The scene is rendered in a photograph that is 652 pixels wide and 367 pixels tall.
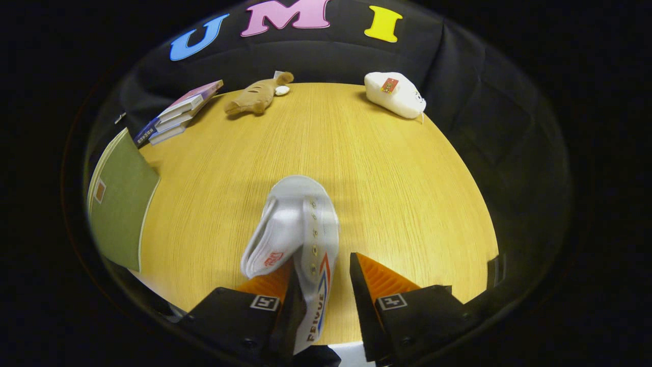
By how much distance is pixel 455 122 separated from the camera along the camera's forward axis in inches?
22.40

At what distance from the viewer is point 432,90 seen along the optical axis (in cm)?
58.4

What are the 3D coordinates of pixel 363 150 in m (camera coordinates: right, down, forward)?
(0.057, -0.081, 0.286)

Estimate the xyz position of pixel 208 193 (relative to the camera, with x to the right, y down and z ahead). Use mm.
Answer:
(-202, 6, 220)

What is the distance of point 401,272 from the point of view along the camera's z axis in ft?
0.56

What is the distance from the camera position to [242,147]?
28.1cm

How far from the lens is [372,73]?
1.087 feet

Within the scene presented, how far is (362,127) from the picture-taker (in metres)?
0.33

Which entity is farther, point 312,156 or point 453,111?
point 453,111

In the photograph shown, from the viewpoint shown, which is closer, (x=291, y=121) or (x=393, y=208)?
(x=393, y=208)

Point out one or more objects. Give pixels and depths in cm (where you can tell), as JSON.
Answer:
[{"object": "brown plush toy", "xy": [257, 94], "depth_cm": 32.9}, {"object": "light wooden tabletop", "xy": [397, 178], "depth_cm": 25.3}, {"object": "white plush toy", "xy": [395, 94], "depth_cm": 31.2}, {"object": "small orange label", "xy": [101, 191]}]

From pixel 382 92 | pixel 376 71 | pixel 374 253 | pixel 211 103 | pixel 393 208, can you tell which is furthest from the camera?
pixel 376 71

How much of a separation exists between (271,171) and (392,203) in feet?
0.63

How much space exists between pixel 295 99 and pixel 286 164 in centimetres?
29.0

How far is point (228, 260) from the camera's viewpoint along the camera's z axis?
0.543 ft

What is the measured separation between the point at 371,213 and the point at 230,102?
43.1 cm

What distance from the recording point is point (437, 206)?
0.23 meters

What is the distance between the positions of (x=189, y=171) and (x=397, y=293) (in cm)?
38.3
